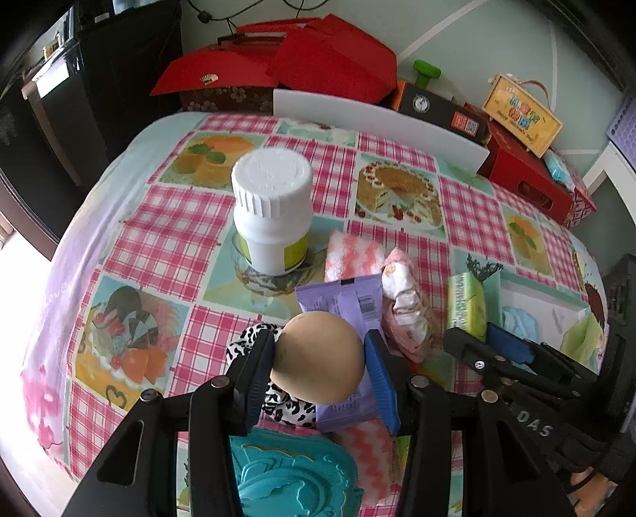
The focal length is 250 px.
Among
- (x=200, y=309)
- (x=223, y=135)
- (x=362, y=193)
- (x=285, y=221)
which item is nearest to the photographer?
(x=285, y=221)

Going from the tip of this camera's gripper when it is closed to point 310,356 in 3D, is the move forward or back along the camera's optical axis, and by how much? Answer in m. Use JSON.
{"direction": "back", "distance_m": 0.020}

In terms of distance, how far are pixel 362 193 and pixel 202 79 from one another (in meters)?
0.40

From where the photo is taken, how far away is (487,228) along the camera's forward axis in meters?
0.27

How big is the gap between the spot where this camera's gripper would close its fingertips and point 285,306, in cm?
7.5

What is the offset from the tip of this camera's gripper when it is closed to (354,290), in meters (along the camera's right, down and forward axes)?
(0.026, -0.023, 0.034)

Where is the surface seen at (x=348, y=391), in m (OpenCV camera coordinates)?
(0.015, 0.057, 0.108)

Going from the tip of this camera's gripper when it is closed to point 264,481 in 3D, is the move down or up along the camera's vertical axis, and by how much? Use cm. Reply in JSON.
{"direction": "down", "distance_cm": 5.5}

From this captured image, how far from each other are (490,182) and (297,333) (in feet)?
1.35

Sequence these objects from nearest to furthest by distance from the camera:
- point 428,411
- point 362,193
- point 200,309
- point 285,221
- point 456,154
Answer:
point 428,411 → point 285,221 → point 200,309 → point 362,193 → point 456,154

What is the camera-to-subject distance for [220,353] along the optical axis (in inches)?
6.91

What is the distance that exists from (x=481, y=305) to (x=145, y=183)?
1.241 ft

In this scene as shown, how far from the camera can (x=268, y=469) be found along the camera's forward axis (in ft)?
0.26

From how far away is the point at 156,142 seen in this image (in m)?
0.27

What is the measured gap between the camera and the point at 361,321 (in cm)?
15.3

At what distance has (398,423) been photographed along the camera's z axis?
6.4 cm

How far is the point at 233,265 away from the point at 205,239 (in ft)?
0.13

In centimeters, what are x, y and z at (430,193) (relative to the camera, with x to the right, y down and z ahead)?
(14.7, -10.3, 27.9)

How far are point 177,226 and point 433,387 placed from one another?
0.820 ft

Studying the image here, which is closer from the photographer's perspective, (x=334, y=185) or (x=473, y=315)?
(x=473, y=315)

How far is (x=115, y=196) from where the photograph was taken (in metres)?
0.22

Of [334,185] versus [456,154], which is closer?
[334,185]

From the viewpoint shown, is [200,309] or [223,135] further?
[223,135]

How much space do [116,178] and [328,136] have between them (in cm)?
30.9

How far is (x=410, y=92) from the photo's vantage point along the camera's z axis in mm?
283

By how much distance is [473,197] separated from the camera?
11.40 inches

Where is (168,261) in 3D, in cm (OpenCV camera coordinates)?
(-14.0, -1.2, 20.0)
